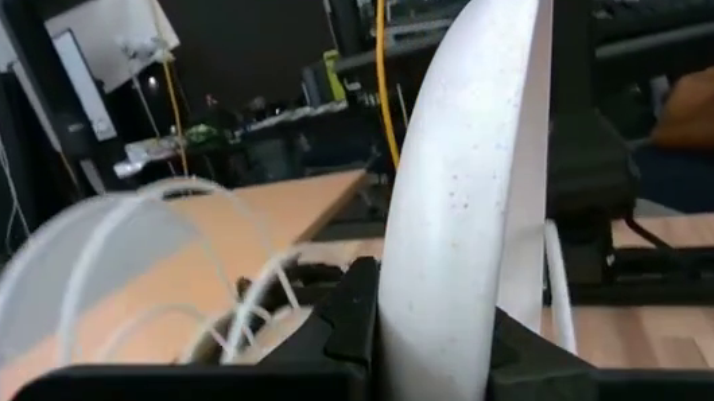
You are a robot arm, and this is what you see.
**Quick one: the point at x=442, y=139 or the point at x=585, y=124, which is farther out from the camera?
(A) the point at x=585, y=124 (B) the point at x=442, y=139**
A

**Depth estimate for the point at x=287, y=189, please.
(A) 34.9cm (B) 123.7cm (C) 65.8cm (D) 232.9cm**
B

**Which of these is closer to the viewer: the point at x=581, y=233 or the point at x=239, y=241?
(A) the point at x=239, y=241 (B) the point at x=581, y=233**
B

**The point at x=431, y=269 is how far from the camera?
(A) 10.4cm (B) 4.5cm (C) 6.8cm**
C

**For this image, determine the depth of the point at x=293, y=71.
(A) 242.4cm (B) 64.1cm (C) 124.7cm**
A

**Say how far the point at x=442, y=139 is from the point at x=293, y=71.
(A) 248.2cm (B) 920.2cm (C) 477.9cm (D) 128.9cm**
A

